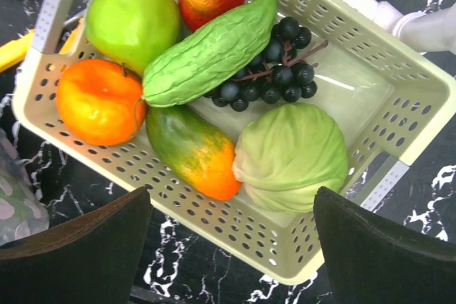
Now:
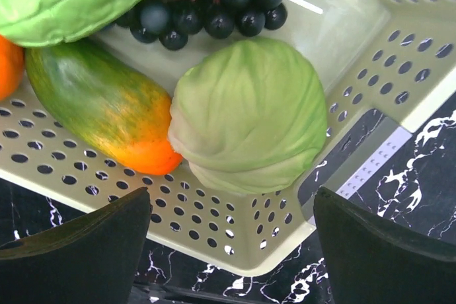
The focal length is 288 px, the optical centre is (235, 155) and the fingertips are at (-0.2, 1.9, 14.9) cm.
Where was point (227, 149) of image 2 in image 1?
[274, 173]
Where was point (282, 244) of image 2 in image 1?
[314, 256]
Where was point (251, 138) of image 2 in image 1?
[291, 165]
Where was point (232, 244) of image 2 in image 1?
[275, 258]
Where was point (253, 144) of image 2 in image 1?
[292, 170]
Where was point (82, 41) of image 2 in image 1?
[183, 106]
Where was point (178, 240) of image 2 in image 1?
[234, 247]
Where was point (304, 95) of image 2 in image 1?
[328, 139]
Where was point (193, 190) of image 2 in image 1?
[245, 216]
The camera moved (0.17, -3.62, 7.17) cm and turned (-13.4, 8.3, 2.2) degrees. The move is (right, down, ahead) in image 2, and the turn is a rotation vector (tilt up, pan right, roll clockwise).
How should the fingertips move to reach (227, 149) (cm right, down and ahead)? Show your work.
Same point in image 1: (274, 173)
Lens distortion: small
Without the rotation = (274, 173) rotated by (13.4, -8.3, -2.2) degrees = (231, 104)
Shift in y = 104 - 149 = -45 px
Pixels from centre = 104 - 155 = -51 px
Depth = (focal length * move down - pixels from centre * move ahead) / shift = (288 * (-3.62) - (-51) * 7.17) / (-45) = (-1042.56 - (-365.67)) / (-45) = -676.89 / (-45) = 15.0 cm
Right of the camera = (x - centre x) * depth / focal length = (227 - 235) * 15.0 / 288 = -0.4 cm
Down from the camera = (y - centre y) * depth / focal length = (149 - 155) * 15.0 / 288 = -0.3 cm
From the fingertips = (right, down, depth) - fingertips = (-0.4, -0.3, 15.0) - (-0.2, 1.9, 14.9) = (-0.2, -2.2, 0.1) cm
Between the fingers? no
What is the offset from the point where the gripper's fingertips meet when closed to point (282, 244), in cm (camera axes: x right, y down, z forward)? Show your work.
Same point in image 1: (314, 256)
Lens distortion: small
Without the rotation = (314, 256) rotated by (13.4, -8.3, -2.2) degrees = (270, 181)
Shift in y = 181 - 244 = -63 px
Pixels from centre = 181 - 155 = 26 px
Depth = (focal length * move down - pixels from centre * move ahead) / shift = (288 * (-3.62) - 26 * 7.17) / (-63) = (-1042.56 - 186.42) / (-63) = -1228.98 / (-63) = 19.5 cm
Right of the camera = (x - centre x) * depth / focal length = (282 - 235) * 19.5 / 288 = 3.2 cm
Down from the camera = (y - centre y) * depth / focal length = (244 - 155) * 19.5 / 288 = 6.0 cm
From the fingertips = (right, down, depth) - fingertips = (3.2, 6.0, 19.5) - (-0.2, 1.9, 14.9) = (3.4, 4.1, 4.6) cm
Between the fingers? no
